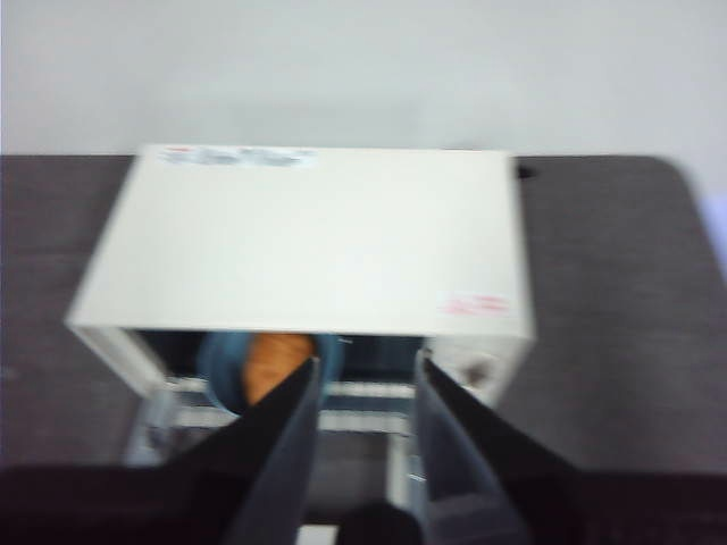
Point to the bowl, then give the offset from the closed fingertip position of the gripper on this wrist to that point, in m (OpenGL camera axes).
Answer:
(222,368), offset (-0.139, -0.064, -0.339)

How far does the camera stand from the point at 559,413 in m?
0.567

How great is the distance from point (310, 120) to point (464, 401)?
662 mm

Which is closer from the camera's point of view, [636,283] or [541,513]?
[541,513]

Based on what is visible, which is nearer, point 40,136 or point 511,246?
point 511,246

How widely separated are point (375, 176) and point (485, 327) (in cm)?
18.4

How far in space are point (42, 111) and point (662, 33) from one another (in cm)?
80.3

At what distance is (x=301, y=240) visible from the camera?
44.5cm

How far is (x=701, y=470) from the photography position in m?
0.535

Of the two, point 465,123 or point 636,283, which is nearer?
point 636,283

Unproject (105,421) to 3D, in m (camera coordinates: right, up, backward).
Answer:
(-0.288, -0.163, -0.554)

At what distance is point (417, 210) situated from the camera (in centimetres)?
46.5

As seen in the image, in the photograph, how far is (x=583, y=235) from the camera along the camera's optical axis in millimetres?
706

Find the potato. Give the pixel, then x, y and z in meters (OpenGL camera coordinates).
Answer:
(276,361), at (-0.084, -0.079, -0.447)

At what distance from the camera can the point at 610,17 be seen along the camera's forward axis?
585 millimetres

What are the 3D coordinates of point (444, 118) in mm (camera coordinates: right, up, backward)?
(100, 212, -713)

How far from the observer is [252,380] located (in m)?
0.451

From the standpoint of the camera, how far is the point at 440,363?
44.2 centimetres

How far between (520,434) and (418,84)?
633 mm
